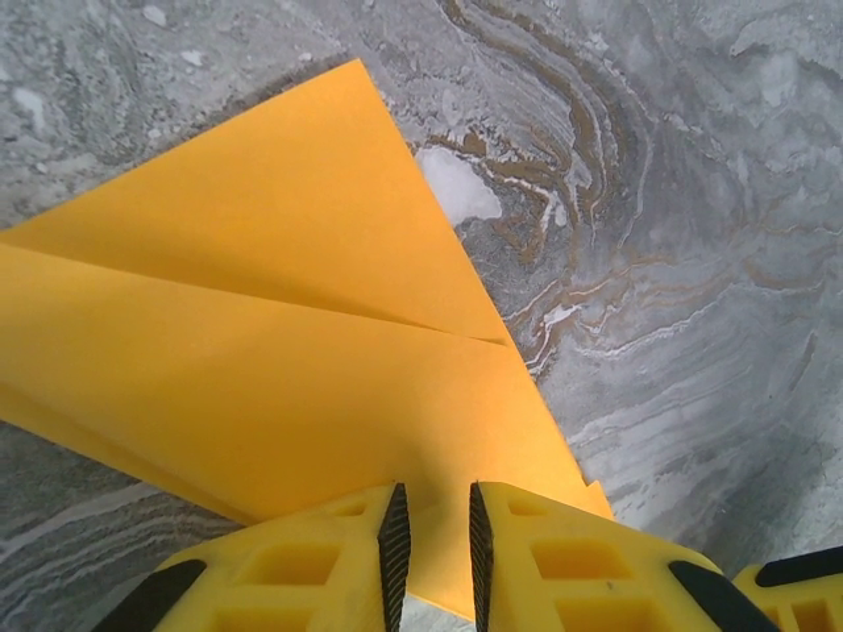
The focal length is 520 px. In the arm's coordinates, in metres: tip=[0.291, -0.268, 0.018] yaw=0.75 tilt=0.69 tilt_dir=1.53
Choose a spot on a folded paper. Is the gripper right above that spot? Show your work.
Folded paper: pixel (290, 342)
Going straight down, the gripper lands at: (423, 504)
Error right in the picture ≈ -0.026 m
Error up in the picture ≈ 0.031 m
Picture right, in the arm's axes = (cos(yaw), sin(yaw)) = (cos(0.75), sin(0.75)) = (0.732, 0.682)
Picture up, in the arm's axes = (-sin(yaw), cos(yaw)) = (-0.682, 0.732)
Move = error right × picture right + error up × picture up = -0.026 × (0.732, 0.682) + 0.031 × (-0.682, 0.732) = (-0.040, 0.005) m
Target = tip + move = (0.291, -0.268) + (-0.040, 0.005) = (0.251, -0.263) m
Distance to move = √((-0.040)² + 0.005²) = 0.040 m
Lined up (within 0.02 m)? 0.040 ≥ 0.02, so no
